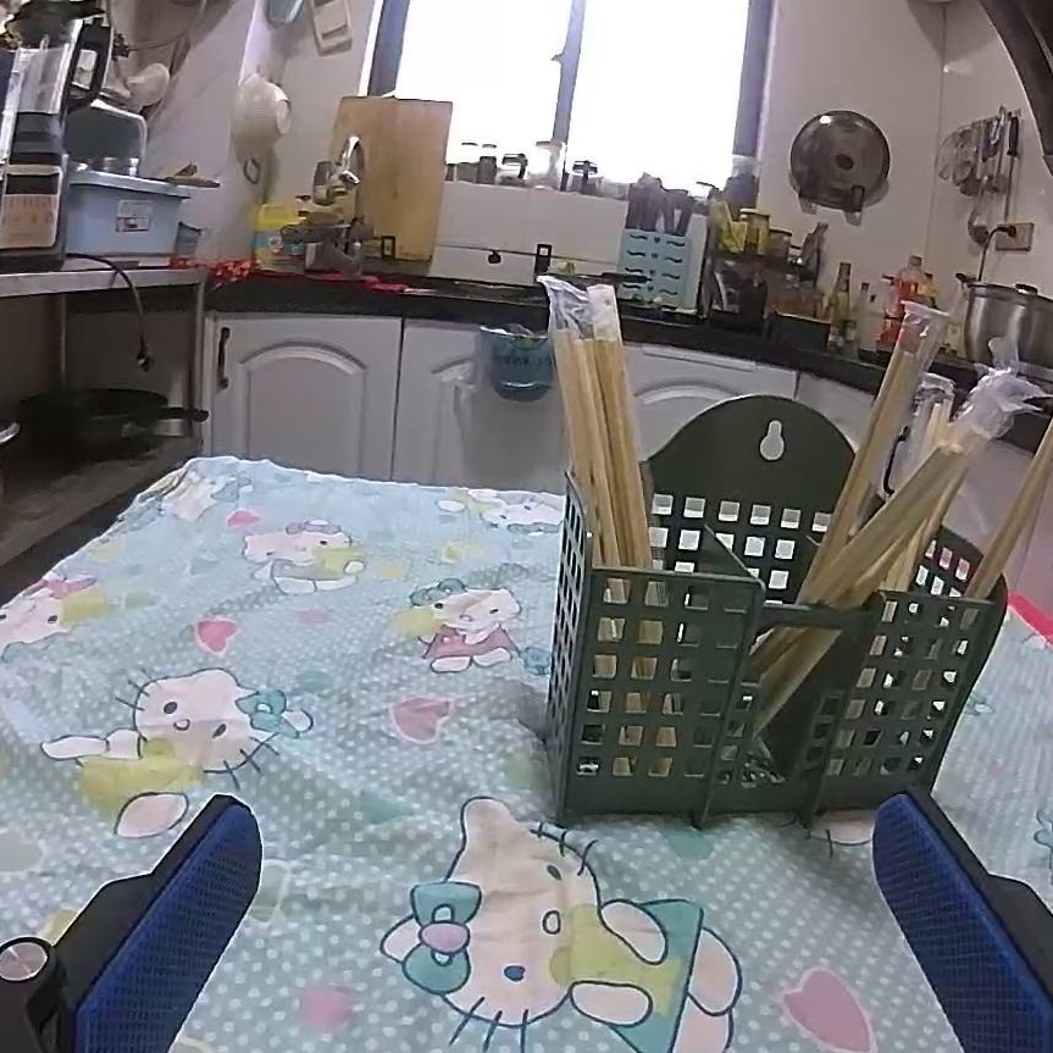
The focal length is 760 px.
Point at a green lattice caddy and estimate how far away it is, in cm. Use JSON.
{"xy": [649, 653], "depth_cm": 26.3}
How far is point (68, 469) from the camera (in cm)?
109.9
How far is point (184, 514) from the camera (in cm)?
54.3
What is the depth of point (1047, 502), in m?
0.72
